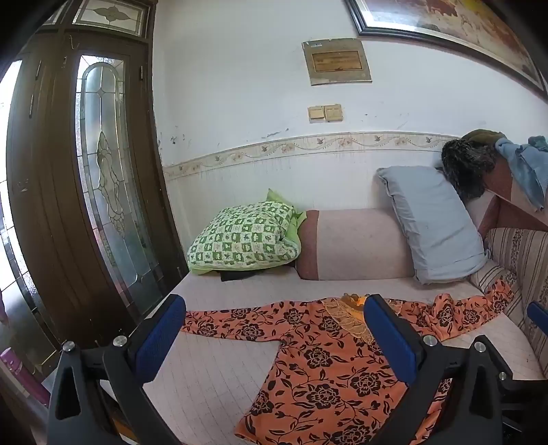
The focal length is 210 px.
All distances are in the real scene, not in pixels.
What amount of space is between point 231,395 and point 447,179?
3.864ft

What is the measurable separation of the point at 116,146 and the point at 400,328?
1.30 m

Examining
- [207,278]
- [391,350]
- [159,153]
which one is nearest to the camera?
[391,350]

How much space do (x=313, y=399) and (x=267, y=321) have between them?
0.31 m

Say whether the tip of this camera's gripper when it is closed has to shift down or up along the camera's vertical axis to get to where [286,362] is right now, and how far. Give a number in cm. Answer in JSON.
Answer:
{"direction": "down", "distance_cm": 28.4}

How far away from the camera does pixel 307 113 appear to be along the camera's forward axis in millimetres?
921

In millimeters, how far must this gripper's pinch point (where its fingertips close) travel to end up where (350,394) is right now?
416

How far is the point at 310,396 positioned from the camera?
35.7cm

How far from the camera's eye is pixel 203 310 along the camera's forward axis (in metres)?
0.70

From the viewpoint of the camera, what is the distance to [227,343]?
0.55m

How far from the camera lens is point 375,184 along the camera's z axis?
95.2 cm

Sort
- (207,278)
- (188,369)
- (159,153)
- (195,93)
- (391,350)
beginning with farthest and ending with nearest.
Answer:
(159,153) > (195,93) > (207,278) > (188,369) > (391,350)

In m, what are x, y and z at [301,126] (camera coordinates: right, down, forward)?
(0.142, -0.548, 0.953)

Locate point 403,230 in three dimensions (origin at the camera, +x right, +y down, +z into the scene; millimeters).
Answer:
(527, -20, 738)

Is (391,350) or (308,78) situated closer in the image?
(391,350)

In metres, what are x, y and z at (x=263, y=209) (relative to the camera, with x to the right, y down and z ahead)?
(-0.044, -0.113, 0.917)

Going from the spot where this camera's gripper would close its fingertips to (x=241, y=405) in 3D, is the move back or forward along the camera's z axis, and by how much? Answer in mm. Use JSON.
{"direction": "forward", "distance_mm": 223}

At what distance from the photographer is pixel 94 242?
2.388 feet

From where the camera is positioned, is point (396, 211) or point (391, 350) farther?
point (396, 211)

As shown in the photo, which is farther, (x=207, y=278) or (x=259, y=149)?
(x=259, y=149)

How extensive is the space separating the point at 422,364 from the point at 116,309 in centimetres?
117.8

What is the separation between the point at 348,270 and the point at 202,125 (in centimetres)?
111.0

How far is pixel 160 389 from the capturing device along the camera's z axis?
382 mm

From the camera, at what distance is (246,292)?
789 millimetres

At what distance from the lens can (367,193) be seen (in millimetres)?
980

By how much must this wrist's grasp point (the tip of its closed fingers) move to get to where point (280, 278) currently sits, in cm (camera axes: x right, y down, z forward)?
(3.0, 14.3, 72.9)

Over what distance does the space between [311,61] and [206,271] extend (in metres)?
1.17
